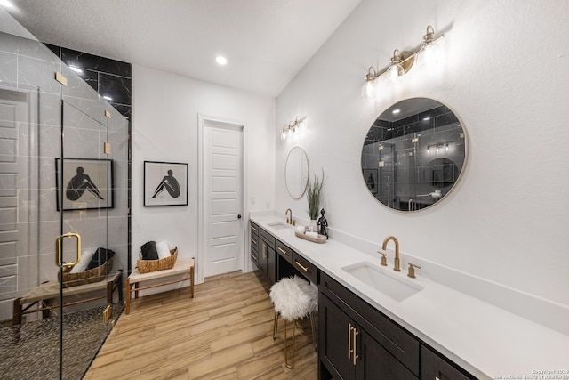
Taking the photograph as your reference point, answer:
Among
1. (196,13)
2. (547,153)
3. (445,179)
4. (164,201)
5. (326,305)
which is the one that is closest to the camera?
(547,153)

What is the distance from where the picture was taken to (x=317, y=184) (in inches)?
86.2

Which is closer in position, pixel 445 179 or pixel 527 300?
pixel 527 300

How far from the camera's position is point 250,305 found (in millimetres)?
2238

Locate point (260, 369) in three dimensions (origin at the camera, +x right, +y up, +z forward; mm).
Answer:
(-187, -1423, 1458)

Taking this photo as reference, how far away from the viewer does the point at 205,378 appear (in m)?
1.39

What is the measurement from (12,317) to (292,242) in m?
2.01

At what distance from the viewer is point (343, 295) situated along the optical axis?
3.70 ft

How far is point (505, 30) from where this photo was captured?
89 cm

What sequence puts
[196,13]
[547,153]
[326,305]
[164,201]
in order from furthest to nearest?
[164,201] > [196,13] > [326,305] > [547,153]

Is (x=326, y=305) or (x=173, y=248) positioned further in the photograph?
(x=173, y=248)

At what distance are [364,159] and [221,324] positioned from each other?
2.19 m

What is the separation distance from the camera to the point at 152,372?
145 centimetres

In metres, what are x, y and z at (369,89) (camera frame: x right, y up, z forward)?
(0.67, 0.79, 1.45)

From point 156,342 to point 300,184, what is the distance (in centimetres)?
223

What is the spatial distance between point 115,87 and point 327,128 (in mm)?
2732

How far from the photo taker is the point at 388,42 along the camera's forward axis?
1403mm

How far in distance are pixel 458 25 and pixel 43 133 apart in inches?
113

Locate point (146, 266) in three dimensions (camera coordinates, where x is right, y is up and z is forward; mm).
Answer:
(-1695, -938, 2256)

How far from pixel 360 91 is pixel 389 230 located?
1.21 m

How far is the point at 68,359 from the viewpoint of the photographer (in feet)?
4.59

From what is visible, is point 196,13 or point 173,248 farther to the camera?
point 173,248

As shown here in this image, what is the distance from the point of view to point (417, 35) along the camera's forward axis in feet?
4.02
